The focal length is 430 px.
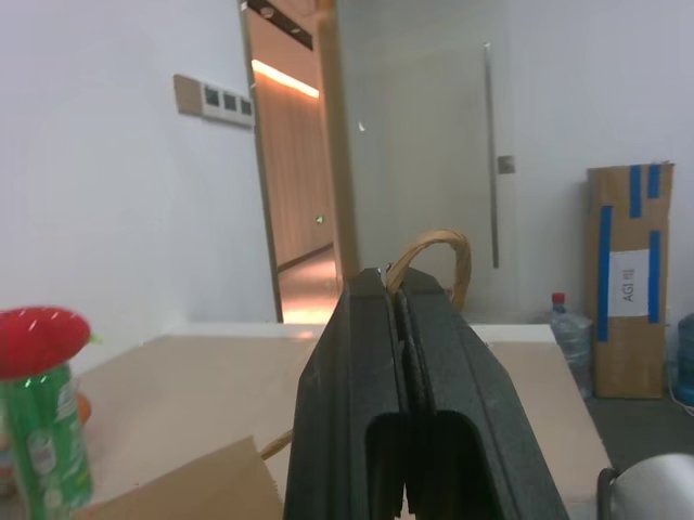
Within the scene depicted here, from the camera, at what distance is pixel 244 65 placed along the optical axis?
3.850 ft

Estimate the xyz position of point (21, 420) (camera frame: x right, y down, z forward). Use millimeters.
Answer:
(-273, 134, 352)

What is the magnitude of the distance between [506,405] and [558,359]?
0.639 meters

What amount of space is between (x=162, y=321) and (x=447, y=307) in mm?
922

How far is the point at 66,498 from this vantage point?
36.9cm

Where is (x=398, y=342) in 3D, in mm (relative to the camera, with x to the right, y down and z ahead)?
(8, 13, 68)

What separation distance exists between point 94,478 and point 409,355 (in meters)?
0.499

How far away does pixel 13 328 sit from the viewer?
340 mm

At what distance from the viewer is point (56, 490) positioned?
36.3 centimetres

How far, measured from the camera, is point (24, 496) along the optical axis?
1.161ft

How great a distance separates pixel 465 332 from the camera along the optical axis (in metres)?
0.070

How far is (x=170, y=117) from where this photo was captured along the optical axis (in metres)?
0.912

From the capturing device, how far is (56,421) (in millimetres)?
365

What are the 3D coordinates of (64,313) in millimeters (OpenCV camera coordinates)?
(-253, 47, 378)

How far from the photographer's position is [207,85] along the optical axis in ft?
3.332

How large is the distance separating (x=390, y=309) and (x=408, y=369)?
0.013m
